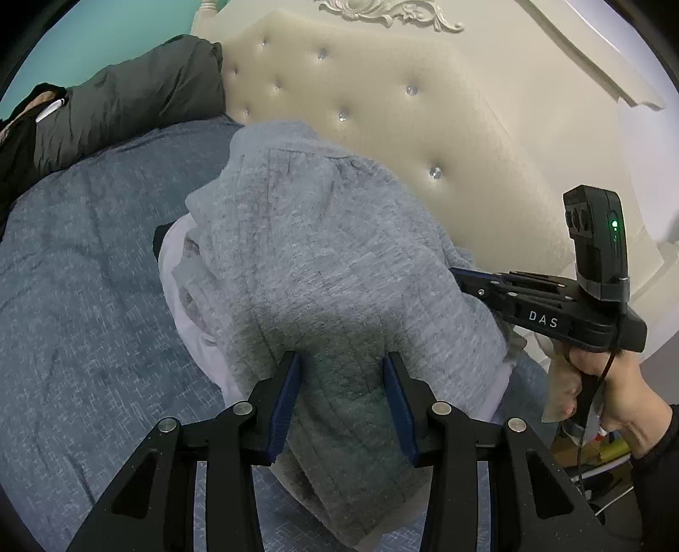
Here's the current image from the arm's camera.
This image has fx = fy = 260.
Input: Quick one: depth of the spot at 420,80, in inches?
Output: 11.2
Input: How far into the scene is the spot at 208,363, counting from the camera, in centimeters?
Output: 16.6
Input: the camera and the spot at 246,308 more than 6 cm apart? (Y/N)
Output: Y
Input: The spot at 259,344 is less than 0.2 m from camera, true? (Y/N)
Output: Y
